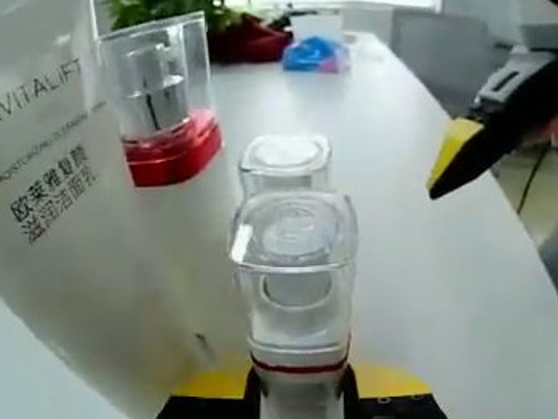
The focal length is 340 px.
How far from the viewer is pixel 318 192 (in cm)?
8.4

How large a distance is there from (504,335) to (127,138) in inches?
8.71

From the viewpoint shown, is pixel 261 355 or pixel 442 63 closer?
pixel 261 355

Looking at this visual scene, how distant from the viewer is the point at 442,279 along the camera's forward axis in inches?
8.26

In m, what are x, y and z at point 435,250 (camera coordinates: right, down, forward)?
(0.117, 0.030, 0.233)

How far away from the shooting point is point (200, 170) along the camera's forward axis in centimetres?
10.2

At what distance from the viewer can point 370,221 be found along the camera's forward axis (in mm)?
267

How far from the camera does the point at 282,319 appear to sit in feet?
0.261

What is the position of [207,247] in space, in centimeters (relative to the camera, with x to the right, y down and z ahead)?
(-2.4, 1.2, 11.1)

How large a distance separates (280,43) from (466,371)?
84.3 centimetres

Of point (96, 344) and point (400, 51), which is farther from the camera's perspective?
point (400, 51)

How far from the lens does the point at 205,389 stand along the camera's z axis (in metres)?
0.088

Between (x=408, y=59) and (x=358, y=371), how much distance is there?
1.498 metres

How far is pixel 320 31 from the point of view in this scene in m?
0.700

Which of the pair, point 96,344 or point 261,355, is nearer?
point 96,344

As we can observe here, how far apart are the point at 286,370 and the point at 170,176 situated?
0.214 feet

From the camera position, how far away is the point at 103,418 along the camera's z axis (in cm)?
14.1
